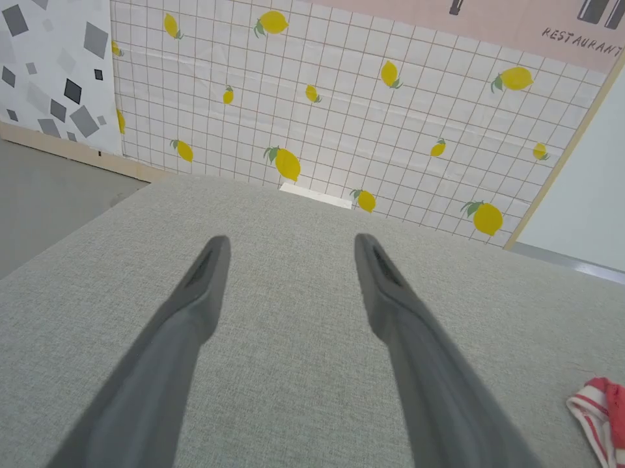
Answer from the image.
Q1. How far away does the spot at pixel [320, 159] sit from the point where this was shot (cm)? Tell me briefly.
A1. The estimated depth of the spot at pixel [320, 159] from the camera is 93.9 cm.

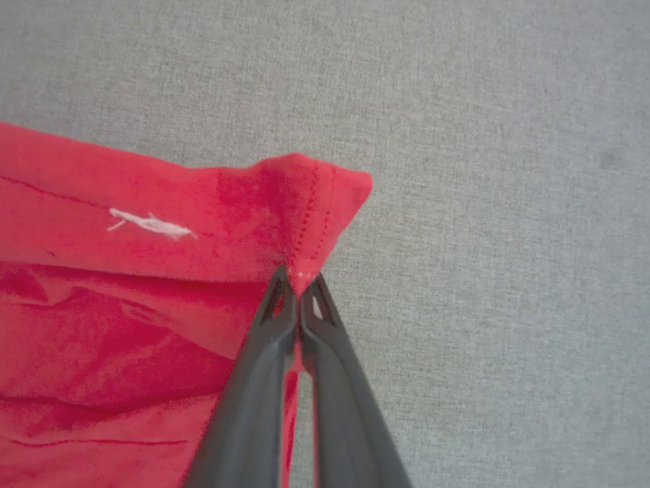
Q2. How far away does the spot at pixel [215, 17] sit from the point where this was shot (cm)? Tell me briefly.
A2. The estimated depth of the spot at pixel [215, 17] from the camera is 16.9 cm.

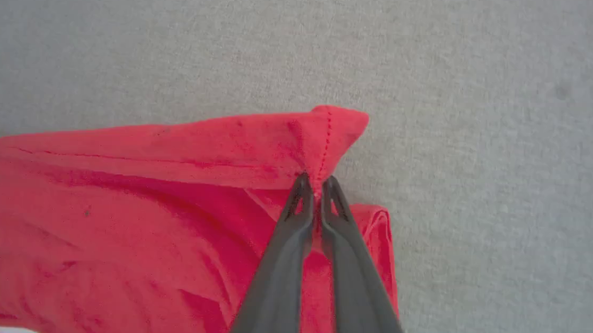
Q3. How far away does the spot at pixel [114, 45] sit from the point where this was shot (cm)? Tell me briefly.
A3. The estimated depth of the spot at pixel [114, 45] from the camera is 23.3 cm.

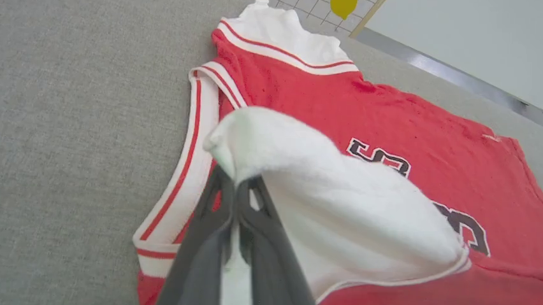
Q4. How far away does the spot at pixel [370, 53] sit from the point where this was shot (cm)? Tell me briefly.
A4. The estimated depth of the spot at pixel [370, 53] from the camera is 44.4 cm.

